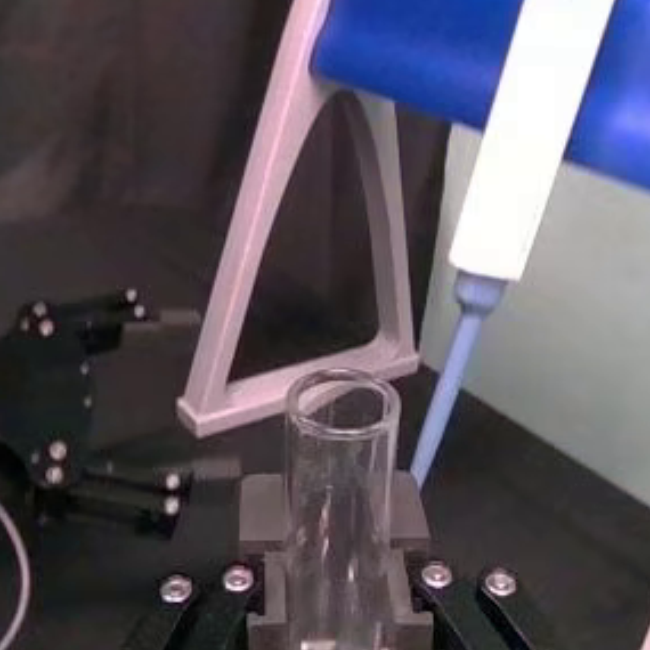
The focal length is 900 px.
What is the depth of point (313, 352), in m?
0.605
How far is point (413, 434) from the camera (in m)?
0.526
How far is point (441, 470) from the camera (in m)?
0.494
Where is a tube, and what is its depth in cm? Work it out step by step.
Pixel: (340, 411)
Edges: (287, 527), (387, 528)
Span in the image = sqrt((387 - 287)^2 + (528 - 527)^2) = 100 px
True span ≈ 1.6 cm
Distance = focal length * true span / span in the image = 900 * 1.6 / 100 = 14.4 cm
